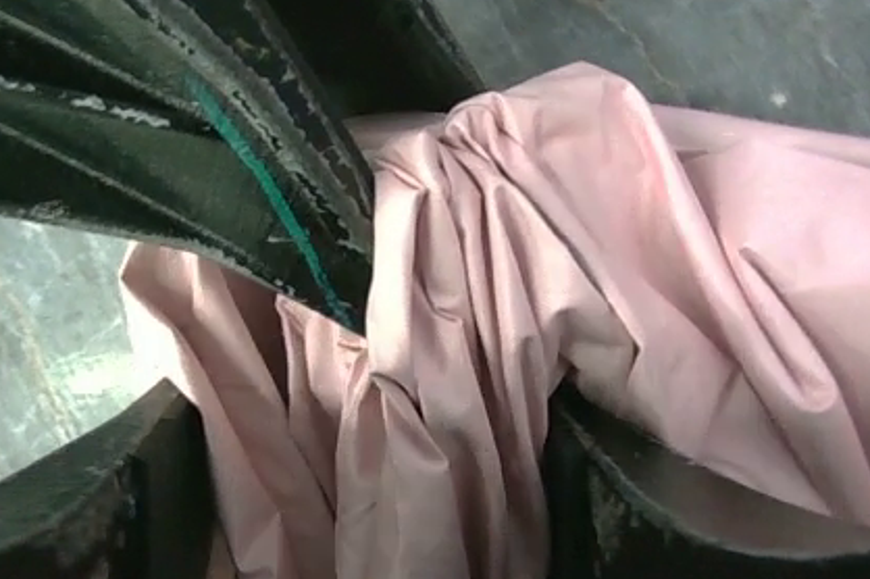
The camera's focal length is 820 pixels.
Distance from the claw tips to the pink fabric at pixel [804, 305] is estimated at 7.5 cm.
